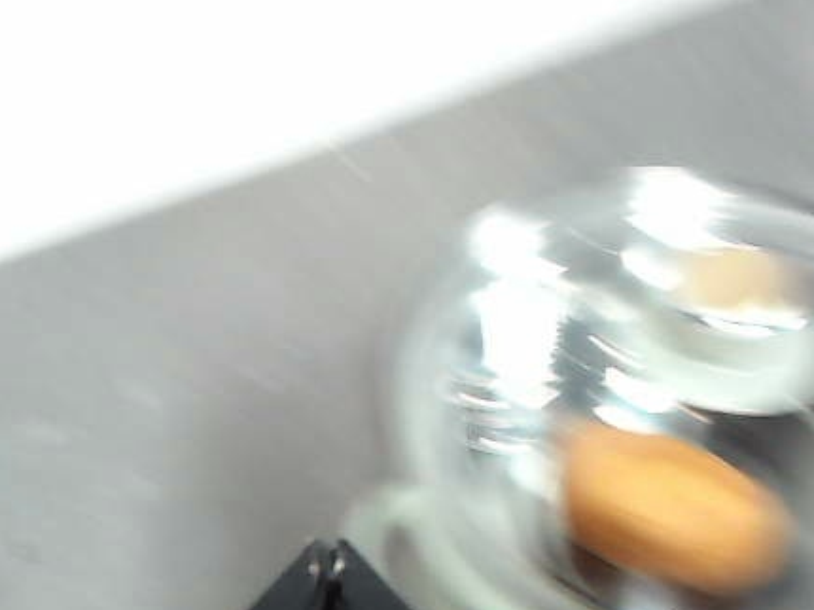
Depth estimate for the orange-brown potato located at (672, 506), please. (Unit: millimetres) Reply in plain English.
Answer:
The orange-brown potato located at (672, 506) lies at roughly 353 mm from the camera.
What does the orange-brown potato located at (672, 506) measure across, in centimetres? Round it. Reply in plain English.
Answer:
A grasp on the orange-brown potato located at (672, 506) requires a jaw opening of about 6 cm.
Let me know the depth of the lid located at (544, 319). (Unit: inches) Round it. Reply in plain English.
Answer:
The range from the camera to the lid located at (544, 319) is 16 in.
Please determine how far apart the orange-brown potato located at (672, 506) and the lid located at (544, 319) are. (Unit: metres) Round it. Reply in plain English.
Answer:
Between the orange-brown potato located at (672, 506) and the lid located at (544, 319), the distance is 0.10 m.
